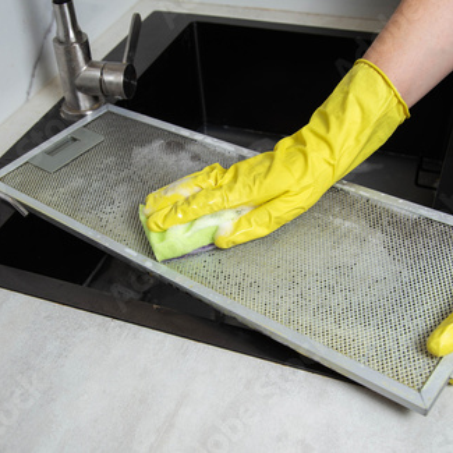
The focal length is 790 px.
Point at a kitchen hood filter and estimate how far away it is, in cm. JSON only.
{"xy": [289, 273], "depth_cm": 69.2}
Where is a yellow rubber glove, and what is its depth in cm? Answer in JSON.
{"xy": [287, 163], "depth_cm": 74.0}
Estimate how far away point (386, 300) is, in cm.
66.9
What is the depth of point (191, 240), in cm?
70.2
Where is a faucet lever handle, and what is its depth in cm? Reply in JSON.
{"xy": [133, 39], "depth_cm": 85.1}
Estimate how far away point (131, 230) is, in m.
0.73
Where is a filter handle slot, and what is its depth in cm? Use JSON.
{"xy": [66, 149], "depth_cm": 82.4}
